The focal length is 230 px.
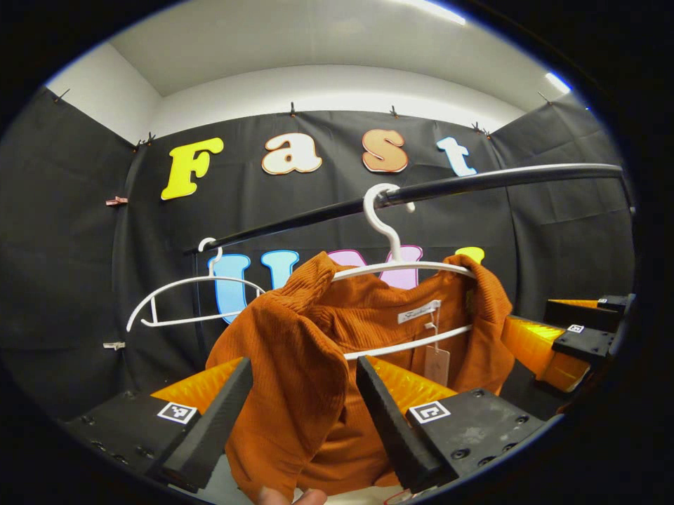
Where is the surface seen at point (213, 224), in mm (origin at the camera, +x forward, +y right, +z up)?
(734, -454, 124)

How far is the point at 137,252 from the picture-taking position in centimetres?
64.5

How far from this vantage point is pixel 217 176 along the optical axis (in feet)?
2.529

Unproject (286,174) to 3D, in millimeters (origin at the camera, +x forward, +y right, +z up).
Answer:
(808, -189, 348)

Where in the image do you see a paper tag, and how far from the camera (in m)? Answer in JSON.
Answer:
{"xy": [437, 365], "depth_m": 0.222}

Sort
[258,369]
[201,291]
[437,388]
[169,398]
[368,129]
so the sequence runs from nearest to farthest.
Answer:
[169,398], [437,388], [258,369], [201,291], [368,129]

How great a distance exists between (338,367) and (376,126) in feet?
3.563

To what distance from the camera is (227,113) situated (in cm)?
86.8

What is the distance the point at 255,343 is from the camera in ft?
0.569

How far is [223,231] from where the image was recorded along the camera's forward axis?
2.410ft

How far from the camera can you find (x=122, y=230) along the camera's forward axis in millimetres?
632

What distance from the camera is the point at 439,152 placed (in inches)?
33.01

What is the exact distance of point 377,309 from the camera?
0.746 feet

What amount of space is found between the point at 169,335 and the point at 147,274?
0.290 m

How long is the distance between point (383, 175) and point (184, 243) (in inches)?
32.86

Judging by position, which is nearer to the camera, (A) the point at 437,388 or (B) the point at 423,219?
(A) the point at 437,388

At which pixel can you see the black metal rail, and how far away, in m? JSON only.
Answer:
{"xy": [487, 184], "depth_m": 0.175}

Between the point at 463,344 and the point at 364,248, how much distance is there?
1.888 ft

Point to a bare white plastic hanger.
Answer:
(186, 294)

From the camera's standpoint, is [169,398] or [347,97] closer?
[169,398]
